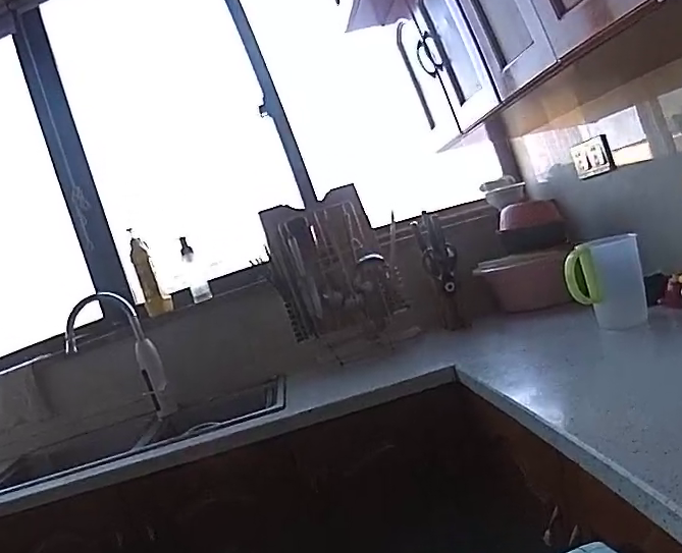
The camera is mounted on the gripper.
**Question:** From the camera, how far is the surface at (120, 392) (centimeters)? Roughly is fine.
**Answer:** About 165 centimeters from the camera.

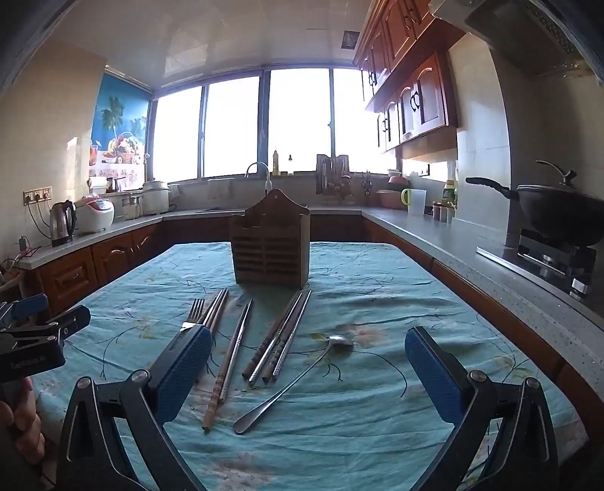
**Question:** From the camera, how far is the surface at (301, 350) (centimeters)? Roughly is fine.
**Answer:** About 26 centimeters from the camera.

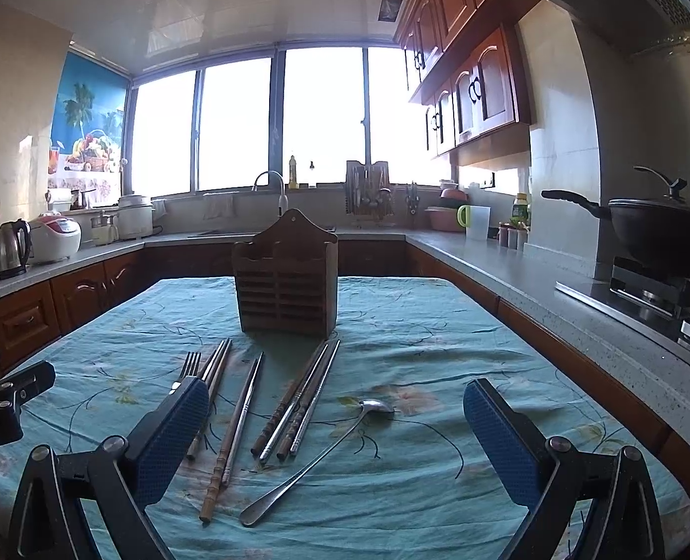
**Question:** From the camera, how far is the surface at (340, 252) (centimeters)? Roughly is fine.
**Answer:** About 148 centimeters from the camera.

